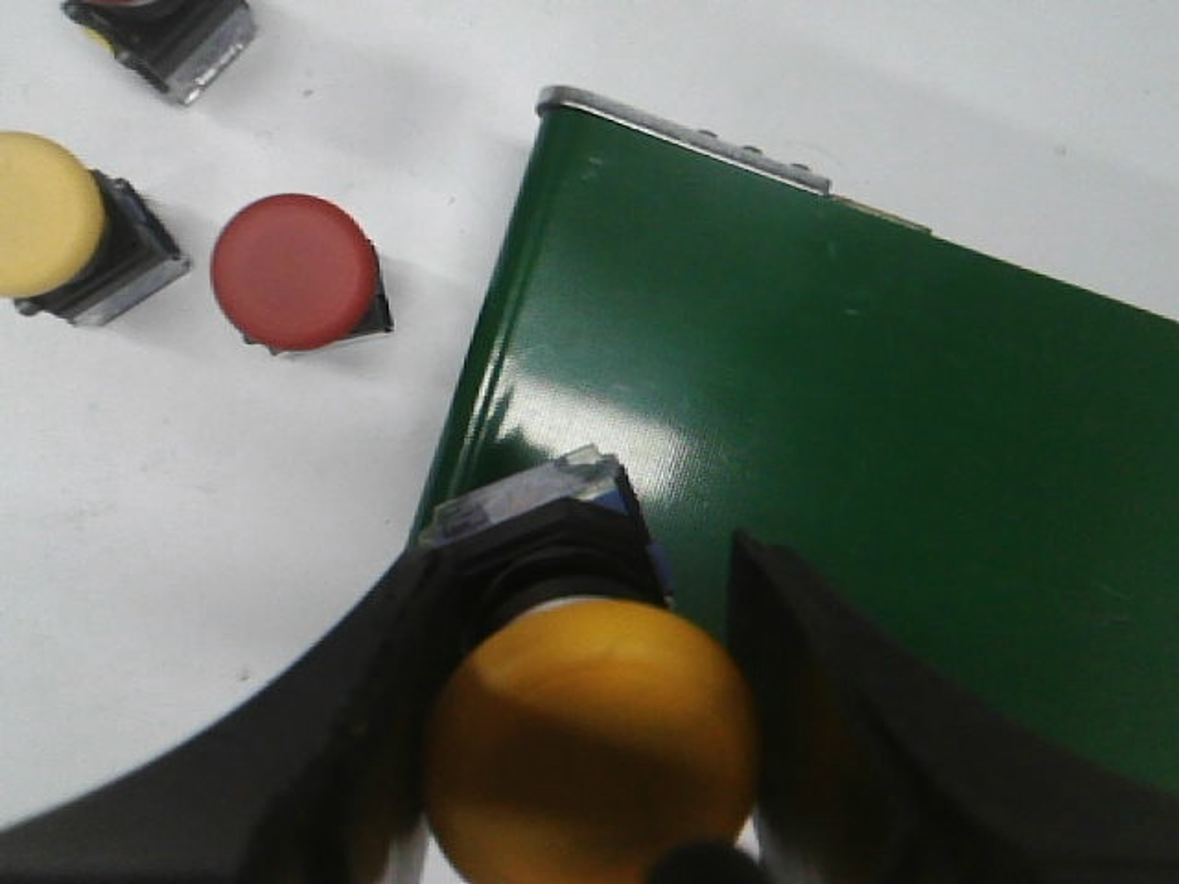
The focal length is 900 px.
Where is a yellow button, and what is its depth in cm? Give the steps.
Pixel: (50, 201)
Edge pixels: (52, 142), (52, 290)
Size in pixels = 290 - 142 = 148 px
Real size ≈ 3.4 cm
Depth = focal length * real size / size in pixels = 900 * 3.4 / 148 = 20.7 cm
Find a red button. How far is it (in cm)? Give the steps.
Pixel: (297, 271)
Edge pixels: (237, 215), (351, 330)
Size in pixels = sqrt((351 - 237)^2 + (330 - 215)^2) = 162 px
Real size ≈ 3.8 cm
Depth = focal length * real size / size in pixels = 900 * 3.8 / 162 = 21.1 cm
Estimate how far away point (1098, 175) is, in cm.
33.7
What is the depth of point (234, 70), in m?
0.289
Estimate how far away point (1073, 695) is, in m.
0.260
